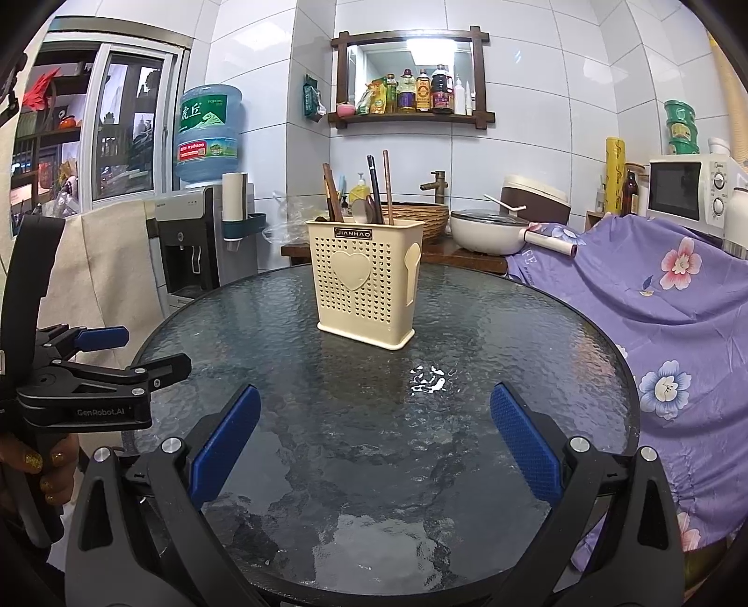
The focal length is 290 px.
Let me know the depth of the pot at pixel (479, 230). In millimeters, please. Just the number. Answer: 840
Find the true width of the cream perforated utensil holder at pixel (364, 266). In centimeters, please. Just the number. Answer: 13.7
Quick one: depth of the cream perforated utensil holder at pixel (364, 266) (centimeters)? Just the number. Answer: 33.8
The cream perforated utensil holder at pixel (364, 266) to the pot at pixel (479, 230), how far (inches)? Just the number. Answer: 24.9
